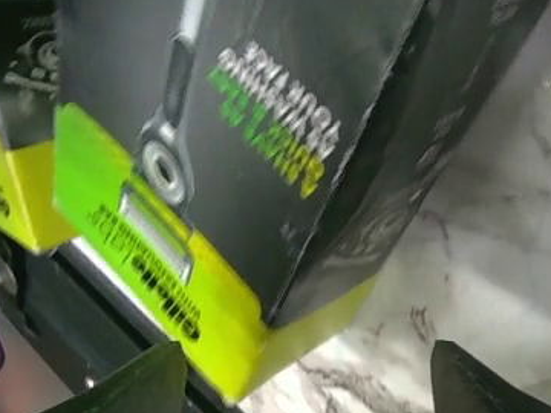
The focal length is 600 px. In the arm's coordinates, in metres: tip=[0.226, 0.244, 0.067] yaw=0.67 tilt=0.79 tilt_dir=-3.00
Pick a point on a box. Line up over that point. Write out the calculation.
Box: at (276, 75)
Spot straight below the gripper: (422, 277)
Error right in the picture ≈ -0.001 m
Error up in the picture ≈ 0.067 m
Picture right, in the arm's axes = (cos(yaw), sin(yaw)) = (cos(0.67), sin(0.67)) = (0.784, 0.621)
Picture up, in the arm's axes = (-sin(yaw), cos(yaw)) = (-0.621, 0.784)
Move = error right × picture right + error up × picture up = -0.001 × (0.784, 0.621) + 0.067 × (-0.621, 0.784) = (-0.042, 0.052) m
Goal = tip + move = (0.226, 0.244) + (-0.042, 0.052) = (0.184, 0.296) m
Distance to move = √((-0.042)² + 0.052²) = 0.067 m
Lined up to begin with (within 0.02 m)? 0.067 ≥ 0.02, so no
